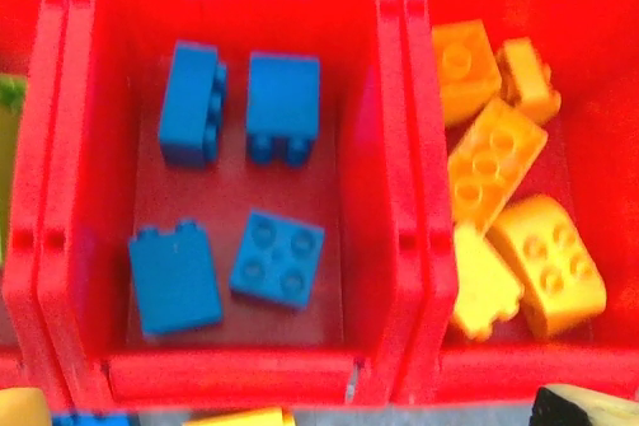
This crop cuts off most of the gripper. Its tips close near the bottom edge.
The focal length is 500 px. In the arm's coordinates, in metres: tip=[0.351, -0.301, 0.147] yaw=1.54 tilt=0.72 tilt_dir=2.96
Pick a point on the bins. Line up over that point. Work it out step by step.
Bins: at (245, 375)
Where the gripper would land: (253, 388)
Gap right in the picture ≈ -0.003 m
Gap up in the picture ≈ 0.005 m
Picture right, in the arm's axes = (cos(yaw), sin(yaw)) = (cos(1.54), sin(1.54)) = (0.031, 1.000)
Picture up, in the arm's axes = (-sin(yaw), cos(yaw)) = (-1.000, 0.031)
Move = gap right · picture right + gap up · picture up = -0.003 · (0.031, 1.000) + 0.005 · (-1.000, 0.031) = (-0.005, -0.003) m
New position = tip + move = (0.351, -0.301) + (-0.005, -0.003) = (0.346, -0.304) m
Distance to move = √((-0.005)² + (-0.003)²) = 0.006 m
Lined up already (within 0.02 m)? 0.006 < 0.02, so yes
